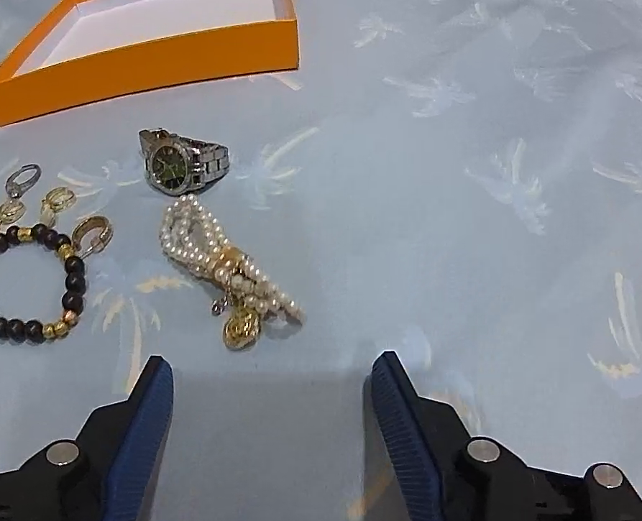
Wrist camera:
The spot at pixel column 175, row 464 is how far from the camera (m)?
0.110 meters

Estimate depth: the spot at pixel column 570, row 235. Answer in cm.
15.8 centimeters

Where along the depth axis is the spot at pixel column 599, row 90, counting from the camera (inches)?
9.1 inches

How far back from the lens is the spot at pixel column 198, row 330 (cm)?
13.8 centimeters

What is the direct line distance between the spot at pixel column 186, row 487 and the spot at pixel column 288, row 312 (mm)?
60 millimeters

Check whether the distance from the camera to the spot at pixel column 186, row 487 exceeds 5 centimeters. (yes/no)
yes

